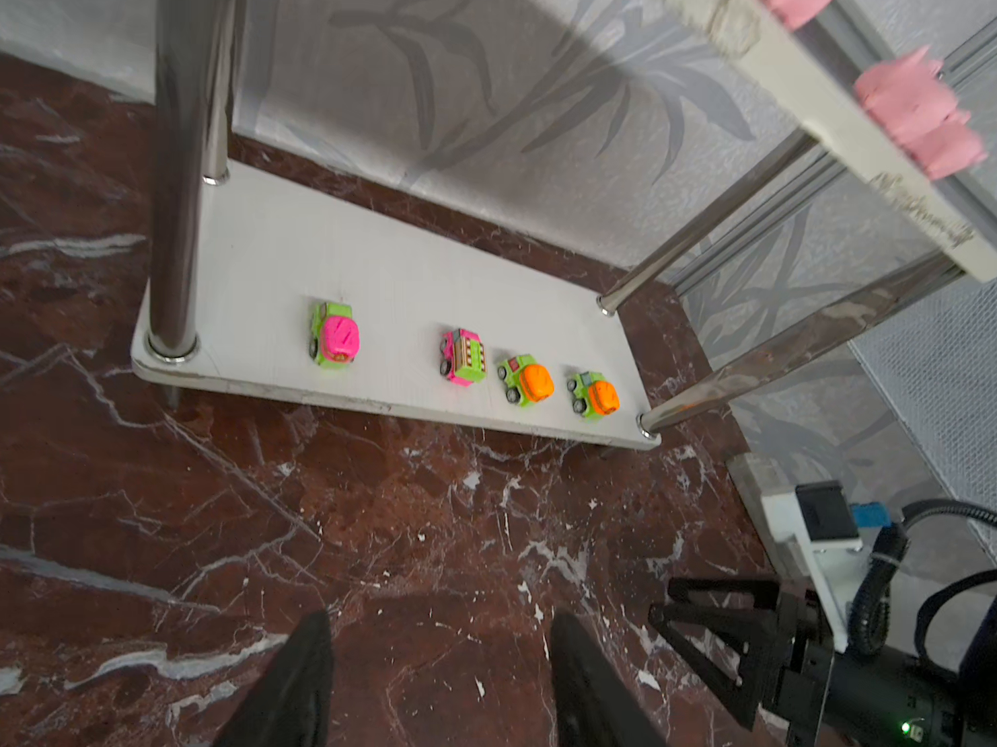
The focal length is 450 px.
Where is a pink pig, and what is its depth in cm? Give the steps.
Pixel: (909, 101)
Edges: (885, 62), (934, 128)
Size in the image = √((934 − 885)² + (128 − 62)²) = 82 px
Real size ≈ 4.2 cm
Depth = focal length × real size / size in the image = 450 × 4.2 / 82 = 23.0 cm
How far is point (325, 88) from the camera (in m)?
0.512
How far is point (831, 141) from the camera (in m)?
0.195
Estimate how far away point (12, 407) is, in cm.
28.7
